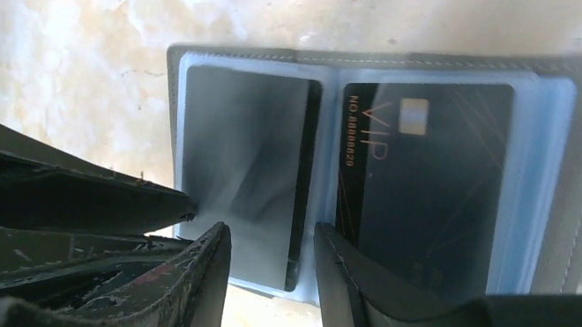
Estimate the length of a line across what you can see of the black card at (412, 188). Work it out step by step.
Actual span ≈ 5.1 cm
Opposite edges: (339, 184), (499, 194)
Span in the image = √((499 − 339)² + (194 − 184)²) = 160 px
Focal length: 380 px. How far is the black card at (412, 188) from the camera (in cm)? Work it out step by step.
Distance from the camera = focal length × actual span / span in the image = 380 × 5.1 / 160 = 12.1 cm
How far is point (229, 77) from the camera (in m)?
0.147
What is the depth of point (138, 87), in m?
0.202
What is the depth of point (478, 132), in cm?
11.1
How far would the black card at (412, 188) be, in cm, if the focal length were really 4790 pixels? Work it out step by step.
Distance from the camera = focal length × actual span / span in the image = 4790 × 5.1 / 160 = 152.7 cm
